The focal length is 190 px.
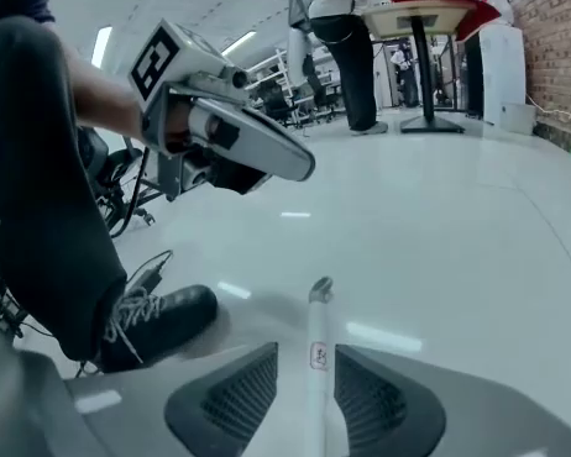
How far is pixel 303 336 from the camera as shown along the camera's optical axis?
200 mm

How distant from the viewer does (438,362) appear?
0.120 metres

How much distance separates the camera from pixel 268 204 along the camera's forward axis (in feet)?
1.833

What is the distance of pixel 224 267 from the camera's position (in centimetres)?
36.9

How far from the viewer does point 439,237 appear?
10.09 inches

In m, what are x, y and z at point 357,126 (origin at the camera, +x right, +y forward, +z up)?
(0.444, 1.093, 0.666)

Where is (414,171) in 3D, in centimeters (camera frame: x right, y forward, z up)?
(38.6, 49.0, 18.7)

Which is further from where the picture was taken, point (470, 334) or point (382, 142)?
point (382, 142)

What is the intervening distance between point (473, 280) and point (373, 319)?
0.155m

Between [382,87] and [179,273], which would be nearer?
[179,273]

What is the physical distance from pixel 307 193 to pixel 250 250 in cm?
25.7

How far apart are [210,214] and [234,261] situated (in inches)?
13.22

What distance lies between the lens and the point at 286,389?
0.153m

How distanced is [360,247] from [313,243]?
0.088 m

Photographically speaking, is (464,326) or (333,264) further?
(333,264)

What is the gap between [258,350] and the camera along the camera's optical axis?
0.093 meters

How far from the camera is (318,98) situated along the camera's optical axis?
3.481 m
